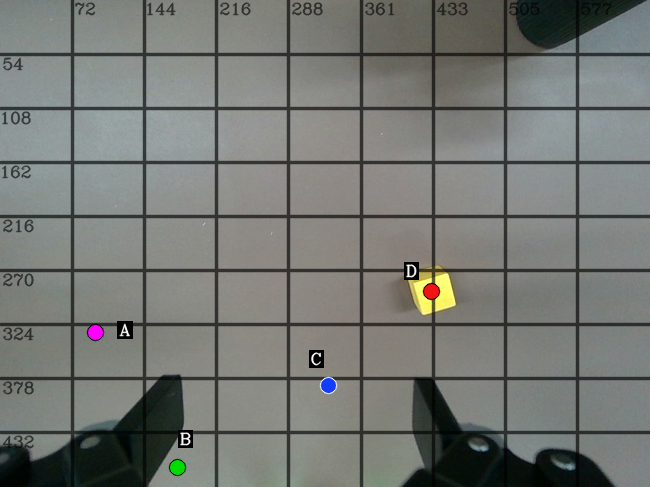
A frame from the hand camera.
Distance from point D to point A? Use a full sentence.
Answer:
The Euclidean distance from point A to point D measures 0.515 metres.
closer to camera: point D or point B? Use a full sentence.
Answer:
Of point B and point D, the one nearer the lens is point D.
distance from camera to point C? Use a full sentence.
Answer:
The range from the camera to point C is 0.626 metres.
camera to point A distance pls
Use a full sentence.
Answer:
The picture puts point A at a depth of 0.611 metres.
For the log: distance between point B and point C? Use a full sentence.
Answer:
The segment joining point B and point C has a length of 0.300 metres.
